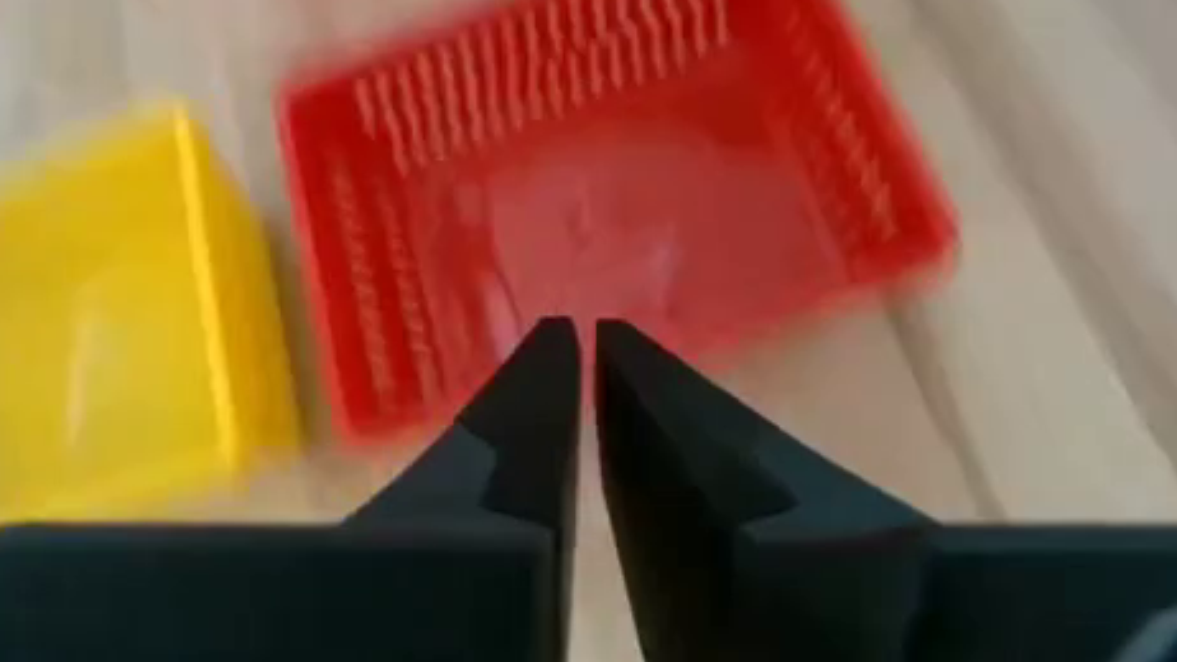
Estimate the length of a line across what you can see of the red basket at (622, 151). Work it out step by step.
Actual span ≈ 14.9 cm
Opposite edges: (313, 285), (869, 69)
Span in the image = √((869 − 313)² + (285 − 69)²) = 596 px
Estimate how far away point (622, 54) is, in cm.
25.8
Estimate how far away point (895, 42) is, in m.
0.258
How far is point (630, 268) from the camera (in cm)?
25.4
